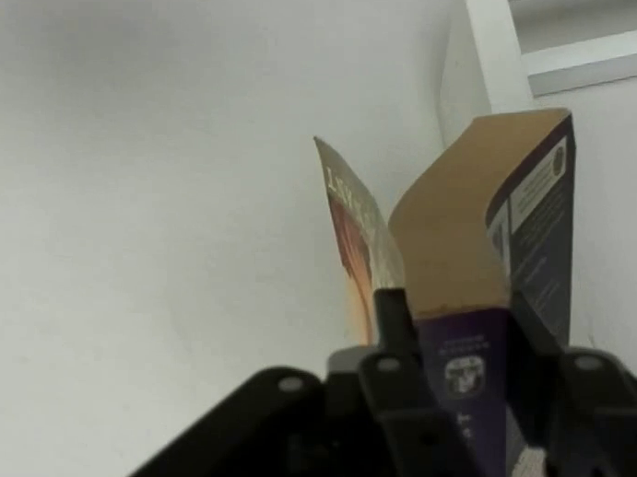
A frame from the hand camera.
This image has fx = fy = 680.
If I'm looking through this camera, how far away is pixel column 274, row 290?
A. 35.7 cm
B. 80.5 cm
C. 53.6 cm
C.

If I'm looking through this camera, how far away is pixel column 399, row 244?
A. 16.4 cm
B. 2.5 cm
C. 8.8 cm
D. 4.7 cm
A.

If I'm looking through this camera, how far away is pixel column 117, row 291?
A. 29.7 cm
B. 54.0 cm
B.

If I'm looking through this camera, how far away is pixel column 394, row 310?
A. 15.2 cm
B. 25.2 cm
A.

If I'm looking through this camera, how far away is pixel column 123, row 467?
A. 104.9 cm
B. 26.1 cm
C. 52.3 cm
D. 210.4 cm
C.

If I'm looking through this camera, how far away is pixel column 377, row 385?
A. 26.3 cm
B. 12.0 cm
B.

